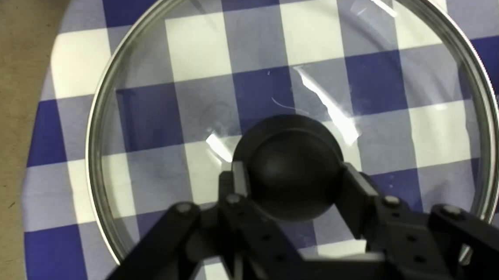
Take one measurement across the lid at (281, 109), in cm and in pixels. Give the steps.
Actual size: about 24.8 cm
Endpoints: (88, 132), (490, 86)
Apparent size = sqrt((490 - 88)^2 + (132 - 86)^2) = 405 px
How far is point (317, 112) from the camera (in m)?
0.24
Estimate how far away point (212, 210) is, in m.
0.13
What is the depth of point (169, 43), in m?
0.23
